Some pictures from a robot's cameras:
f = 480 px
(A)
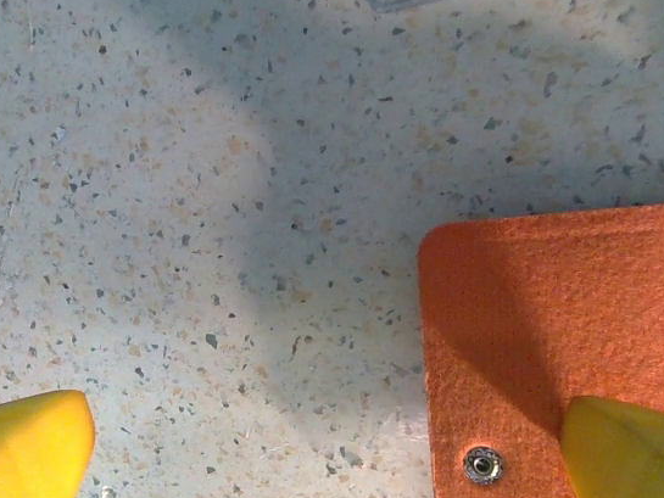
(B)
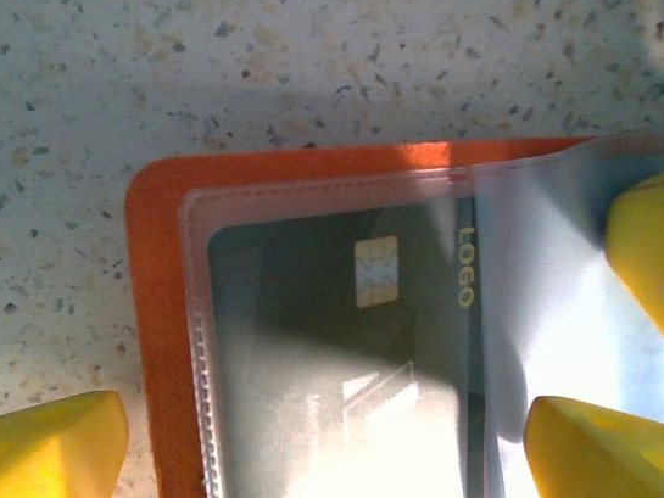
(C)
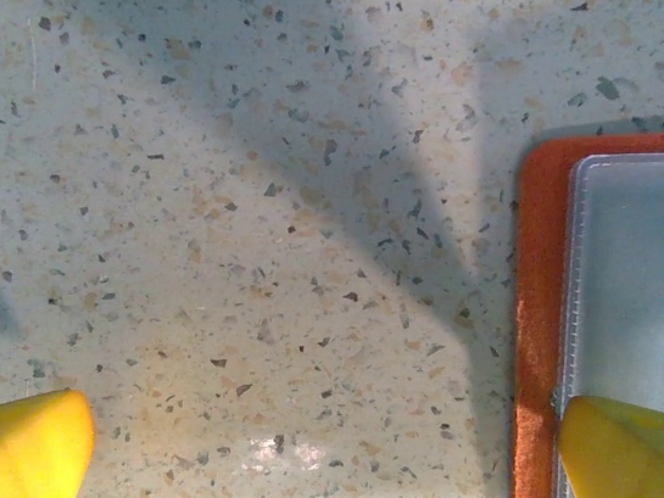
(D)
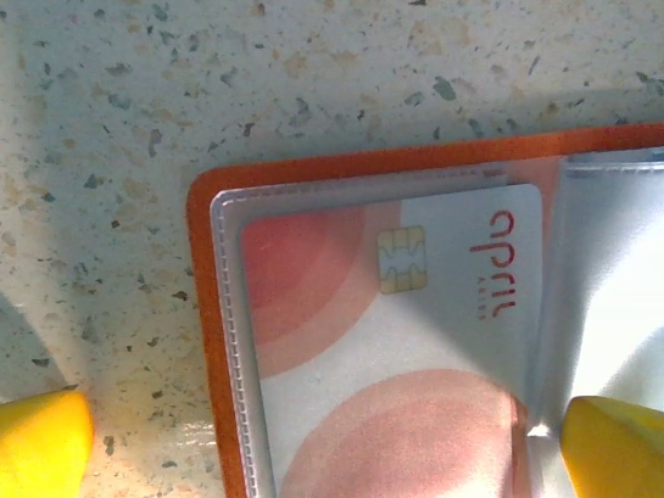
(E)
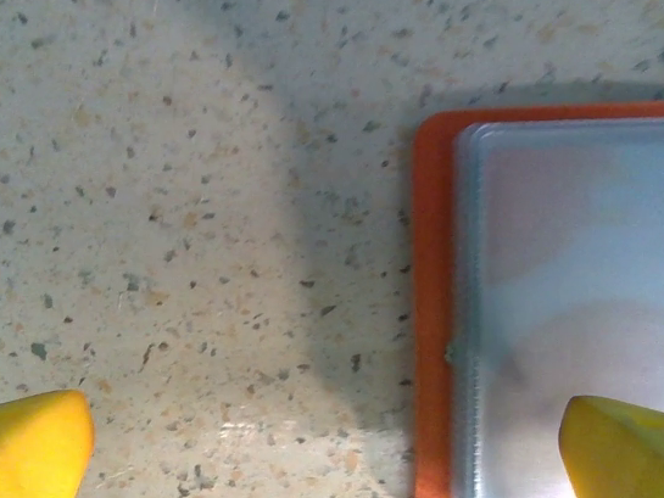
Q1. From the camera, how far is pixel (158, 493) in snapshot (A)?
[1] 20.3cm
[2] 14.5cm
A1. [2]

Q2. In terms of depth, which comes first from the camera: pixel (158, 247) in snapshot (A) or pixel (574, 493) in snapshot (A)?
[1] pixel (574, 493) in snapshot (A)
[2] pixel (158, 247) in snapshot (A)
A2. [1]

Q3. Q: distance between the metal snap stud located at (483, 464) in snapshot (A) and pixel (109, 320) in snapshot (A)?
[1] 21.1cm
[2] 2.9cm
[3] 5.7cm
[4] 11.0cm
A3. [4]

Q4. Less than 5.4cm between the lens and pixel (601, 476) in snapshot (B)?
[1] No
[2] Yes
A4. [1]

